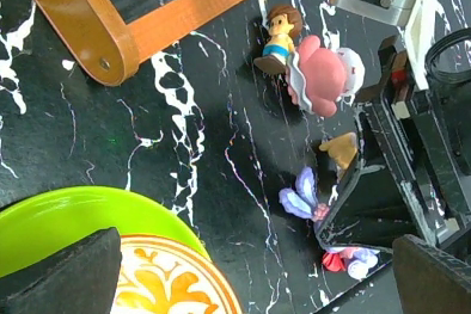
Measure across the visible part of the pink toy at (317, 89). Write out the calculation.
True span ≈ 4.6 cm
Opposite edges: (309, 112), (332, 52)
Apparent span = √((332 - 309)² + (112 - 52)²) = 64 px
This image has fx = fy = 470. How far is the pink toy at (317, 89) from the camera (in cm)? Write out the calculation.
Depth = focal length × true span / apparent span = 470 × 4.6 / 64 = 33.8 cm
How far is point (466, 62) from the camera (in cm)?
57.1
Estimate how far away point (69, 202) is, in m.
0.218
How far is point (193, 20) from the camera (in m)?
0.268
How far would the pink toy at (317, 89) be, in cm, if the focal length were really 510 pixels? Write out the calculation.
Depth = focal length × true span / apparent span = 510 × 4.6 / 64 = 36.7 cm
